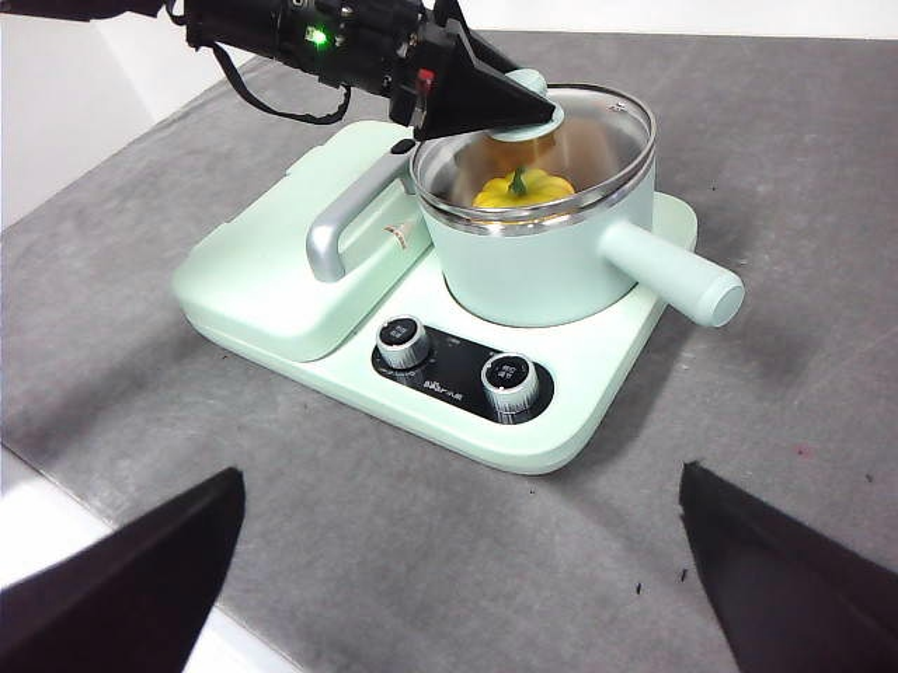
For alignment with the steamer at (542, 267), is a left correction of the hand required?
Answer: no
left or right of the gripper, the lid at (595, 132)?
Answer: right
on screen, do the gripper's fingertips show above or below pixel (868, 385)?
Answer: below
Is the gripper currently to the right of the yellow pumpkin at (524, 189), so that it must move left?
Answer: no
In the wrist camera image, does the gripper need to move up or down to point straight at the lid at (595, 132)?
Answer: up
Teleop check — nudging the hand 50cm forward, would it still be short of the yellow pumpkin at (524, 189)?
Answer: no
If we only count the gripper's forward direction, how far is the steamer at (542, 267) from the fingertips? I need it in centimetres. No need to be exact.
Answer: 27
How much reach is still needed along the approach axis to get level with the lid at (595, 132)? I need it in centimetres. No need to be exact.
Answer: 34
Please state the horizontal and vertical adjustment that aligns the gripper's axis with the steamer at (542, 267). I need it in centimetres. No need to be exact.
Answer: 5 right / 3 down
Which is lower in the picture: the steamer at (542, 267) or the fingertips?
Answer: the fingertips
